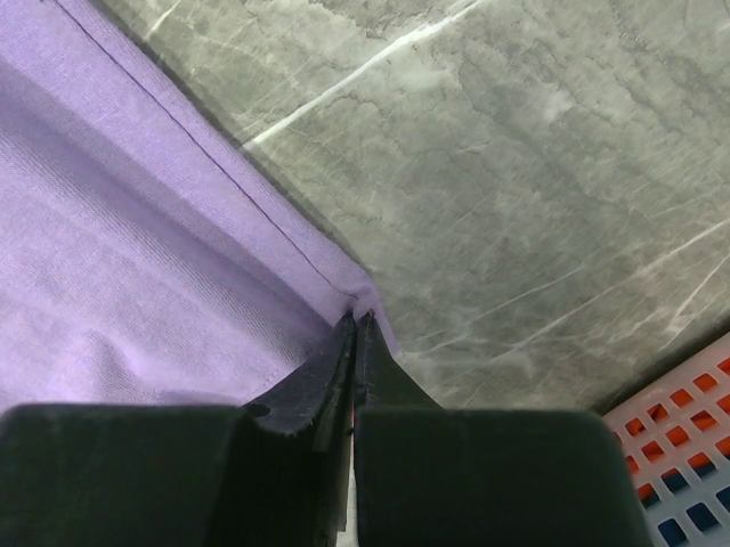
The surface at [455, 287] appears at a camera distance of 15.1 cm.
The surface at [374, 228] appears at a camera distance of 13.3 cm.
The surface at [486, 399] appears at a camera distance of 18.9 cm.
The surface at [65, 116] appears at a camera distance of 10.4 cm.
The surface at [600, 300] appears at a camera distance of 16.8 cm.
